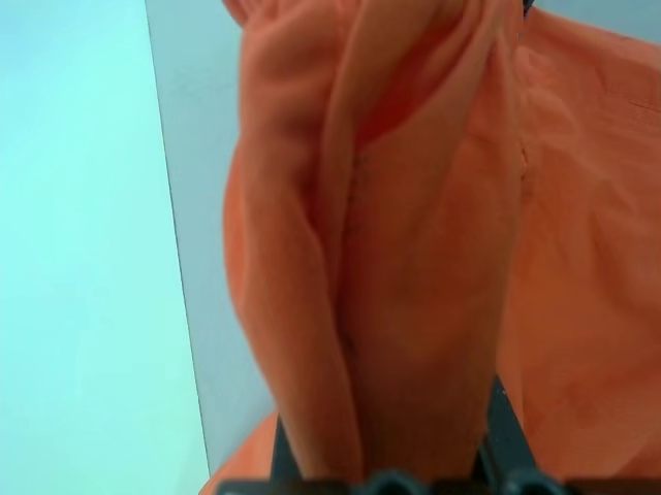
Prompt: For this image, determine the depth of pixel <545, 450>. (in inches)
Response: About 5.6 inches

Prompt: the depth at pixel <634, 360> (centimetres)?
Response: About 15.4 centimetres

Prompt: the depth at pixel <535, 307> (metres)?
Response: About 0.159 metres

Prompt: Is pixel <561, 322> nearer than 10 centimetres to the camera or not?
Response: Nope

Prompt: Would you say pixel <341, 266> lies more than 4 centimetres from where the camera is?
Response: Yep

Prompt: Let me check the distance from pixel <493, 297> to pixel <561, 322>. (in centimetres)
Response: About 9.4 centimetres

